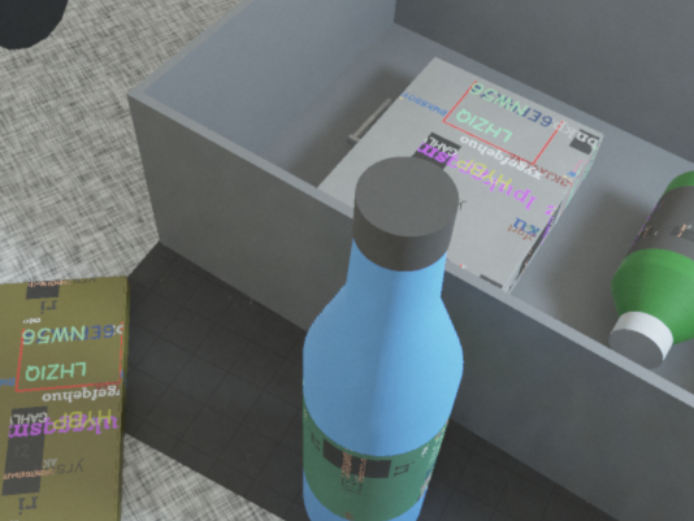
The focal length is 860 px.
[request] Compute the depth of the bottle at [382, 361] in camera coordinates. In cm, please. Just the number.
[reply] 28.7
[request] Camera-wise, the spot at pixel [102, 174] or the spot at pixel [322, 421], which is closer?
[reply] spot at pixel [322, 421]
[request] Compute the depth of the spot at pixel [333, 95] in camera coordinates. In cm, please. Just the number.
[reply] 59.6
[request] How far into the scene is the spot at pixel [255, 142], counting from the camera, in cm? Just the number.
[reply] 55.0
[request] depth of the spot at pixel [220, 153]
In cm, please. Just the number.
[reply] 41.0
